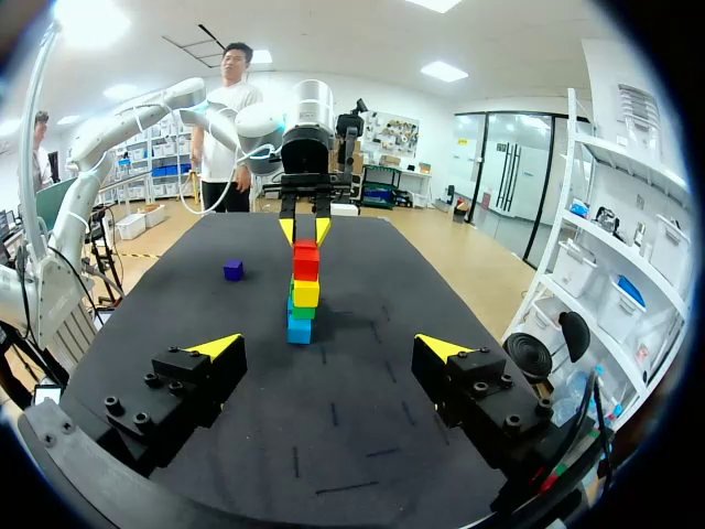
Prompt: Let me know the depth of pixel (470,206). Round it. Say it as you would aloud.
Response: thirteen feet

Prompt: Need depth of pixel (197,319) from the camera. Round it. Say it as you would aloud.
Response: one foot

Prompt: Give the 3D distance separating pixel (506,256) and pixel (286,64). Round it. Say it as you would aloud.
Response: sixteen feet

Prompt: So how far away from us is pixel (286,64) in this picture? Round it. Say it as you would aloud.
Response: ten feet

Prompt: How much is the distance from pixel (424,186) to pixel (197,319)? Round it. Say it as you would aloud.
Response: seventeen feet

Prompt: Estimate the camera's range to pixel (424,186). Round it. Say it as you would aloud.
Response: fifteen feet

